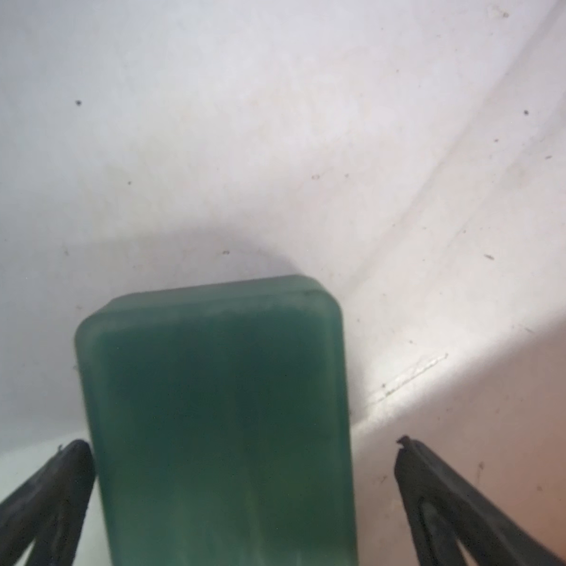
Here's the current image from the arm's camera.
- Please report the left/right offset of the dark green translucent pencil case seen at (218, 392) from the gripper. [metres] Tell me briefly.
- About 0.009m left.
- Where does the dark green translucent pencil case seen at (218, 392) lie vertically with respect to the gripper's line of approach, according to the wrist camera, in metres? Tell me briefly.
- 0.027m up in the wrist view.
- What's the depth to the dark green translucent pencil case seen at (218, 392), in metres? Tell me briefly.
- Somewhere near 0.081m.
